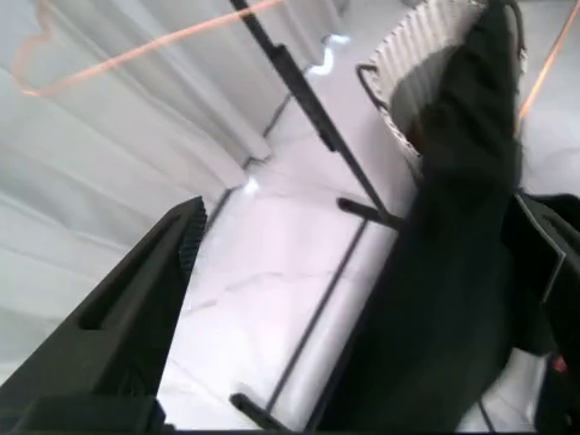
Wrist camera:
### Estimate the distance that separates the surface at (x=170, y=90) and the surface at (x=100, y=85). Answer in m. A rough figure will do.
0.2

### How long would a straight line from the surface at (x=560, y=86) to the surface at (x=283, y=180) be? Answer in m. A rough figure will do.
1.0

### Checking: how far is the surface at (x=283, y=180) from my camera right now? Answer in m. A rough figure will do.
1.6

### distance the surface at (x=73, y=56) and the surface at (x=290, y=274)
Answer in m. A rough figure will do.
0.9

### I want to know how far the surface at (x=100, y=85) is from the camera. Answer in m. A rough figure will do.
1.2

